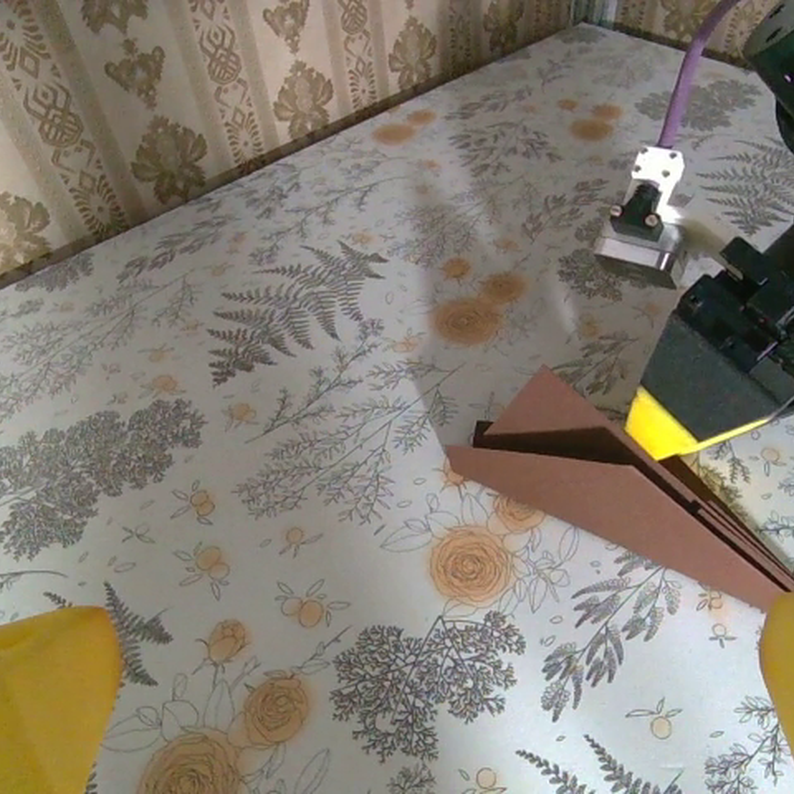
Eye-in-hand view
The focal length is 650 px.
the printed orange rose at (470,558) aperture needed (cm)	3.9
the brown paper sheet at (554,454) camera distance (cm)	30.2
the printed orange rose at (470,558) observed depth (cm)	31.1
